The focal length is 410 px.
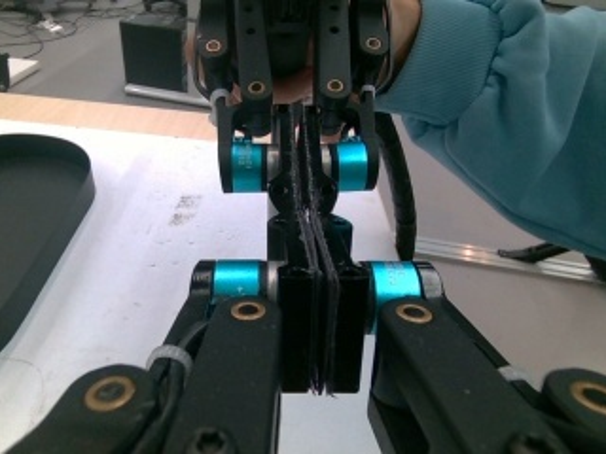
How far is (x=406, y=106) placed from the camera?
0.898 feet

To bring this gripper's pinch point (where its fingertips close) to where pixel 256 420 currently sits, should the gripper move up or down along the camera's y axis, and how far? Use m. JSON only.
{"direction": "down", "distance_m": 0.016}

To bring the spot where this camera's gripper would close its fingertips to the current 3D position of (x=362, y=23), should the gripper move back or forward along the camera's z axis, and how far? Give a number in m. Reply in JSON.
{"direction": "forward", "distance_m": 0.051}

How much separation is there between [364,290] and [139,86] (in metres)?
2.19

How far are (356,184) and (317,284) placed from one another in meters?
0.07

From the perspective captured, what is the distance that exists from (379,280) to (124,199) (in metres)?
0.38

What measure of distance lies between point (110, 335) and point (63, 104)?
1.423 feet

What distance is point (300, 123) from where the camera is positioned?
154 mm

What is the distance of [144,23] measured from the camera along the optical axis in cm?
182.4

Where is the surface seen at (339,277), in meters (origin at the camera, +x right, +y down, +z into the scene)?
(0.007, 0.010, 0.084)

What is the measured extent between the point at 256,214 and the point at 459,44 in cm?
24.0

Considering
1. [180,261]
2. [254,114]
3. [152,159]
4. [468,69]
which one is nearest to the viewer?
[254,114]

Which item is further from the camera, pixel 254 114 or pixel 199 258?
pixel 199 258

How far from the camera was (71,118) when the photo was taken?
1.776 feet

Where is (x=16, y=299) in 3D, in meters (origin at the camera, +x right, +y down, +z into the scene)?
(-0.201, 0.051, 0.269)

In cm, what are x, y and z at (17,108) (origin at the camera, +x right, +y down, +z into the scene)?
(-39.9, -16.6, 53.8)

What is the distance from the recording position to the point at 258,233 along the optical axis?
40.0cm

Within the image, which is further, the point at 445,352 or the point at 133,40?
the point at 133,40

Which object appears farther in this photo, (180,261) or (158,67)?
(158,67)

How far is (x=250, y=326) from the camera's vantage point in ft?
0.23

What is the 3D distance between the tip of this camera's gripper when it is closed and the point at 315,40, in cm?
9.5

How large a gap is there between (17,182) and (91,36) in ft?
8.59

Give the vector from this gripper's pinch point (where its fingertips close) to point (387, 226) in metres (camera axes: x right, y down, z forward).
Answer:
(0.089, -0.009, 0.330)

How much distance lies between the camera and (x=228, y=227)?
39.9 cm

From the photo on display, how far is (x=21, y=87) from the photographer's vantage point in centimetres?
184.5

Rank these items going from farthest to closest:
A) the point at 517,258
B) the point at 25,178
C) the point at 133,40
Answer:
the point at 133,40 > the point at 517,258 > the point at 25,178

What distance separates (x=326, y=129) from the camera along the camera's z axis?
0.16 m
